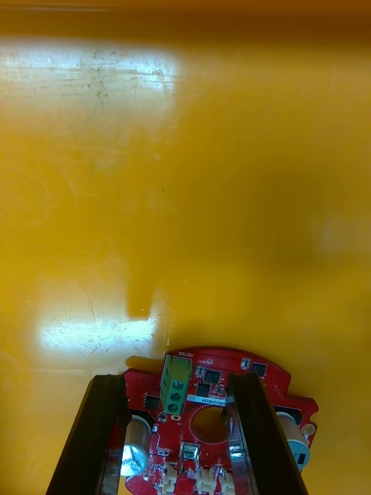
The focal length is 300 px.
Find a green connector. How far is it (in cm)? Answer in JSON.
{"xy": [175, 379], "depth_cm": 11.8}
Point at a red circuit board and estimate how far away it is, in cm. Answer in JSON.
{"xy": [166, 441], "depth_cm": 13.3}
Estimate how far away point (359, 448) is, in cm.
14.5
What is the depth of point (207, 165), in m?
0.098
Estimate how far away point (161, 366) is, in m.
0.128
